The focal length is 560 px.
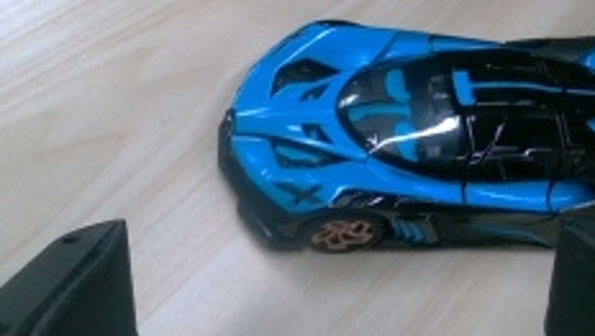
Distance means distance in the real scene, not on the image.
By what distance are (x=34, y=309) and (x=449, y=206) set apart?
0.350ft

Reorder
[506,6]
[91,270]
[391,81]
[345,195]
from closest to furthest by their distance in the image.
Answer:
1. [91,270]
2. [345,195]
3. [391,81]
4. [506,6]

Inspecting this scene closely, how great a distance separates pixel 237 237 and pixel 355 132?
4.4 centimetres

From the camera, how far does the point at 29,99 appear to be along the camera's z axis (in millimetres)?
173

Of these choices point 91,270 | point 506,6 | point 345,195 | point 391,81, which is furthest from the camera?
point 506,6

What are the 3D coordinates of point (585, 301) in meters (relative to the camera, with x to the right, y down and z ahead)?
(0.040, 0.019, 0.077)

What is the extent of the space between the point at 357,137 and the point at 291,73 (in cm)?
3.0

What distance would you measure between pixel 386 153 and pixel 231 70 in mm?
67

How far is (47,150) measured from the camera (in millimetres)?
164

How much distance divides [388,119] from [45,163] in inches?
3.92

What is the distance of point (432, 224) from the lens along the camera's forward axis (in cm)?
14.9

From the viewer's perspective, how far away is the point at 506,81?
0.156m

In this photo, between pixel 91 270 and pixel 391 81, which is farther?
pixel 391 81

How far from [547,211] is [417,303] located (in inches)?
1.69

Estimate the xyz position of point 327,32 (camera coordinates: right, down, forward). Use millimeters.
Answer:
(9, -40, 170)

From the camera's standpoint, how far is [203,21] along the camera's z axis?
0.201 meters

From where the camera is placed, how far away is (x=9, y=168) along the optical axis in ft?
0.521

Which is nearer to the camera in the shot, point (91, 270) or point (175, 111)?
point (91, 270)

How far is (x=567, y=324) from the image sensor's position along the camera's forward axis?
81 millimetres

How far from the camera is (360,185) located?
144 millimetres

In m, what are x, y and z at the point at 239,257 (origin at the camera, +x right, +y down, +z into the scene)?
(-0.016, 0.025, 0.154)

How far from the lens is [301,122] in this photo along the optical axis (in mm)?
155

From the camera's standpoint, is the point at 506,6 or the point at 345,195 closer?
the point at 345,195
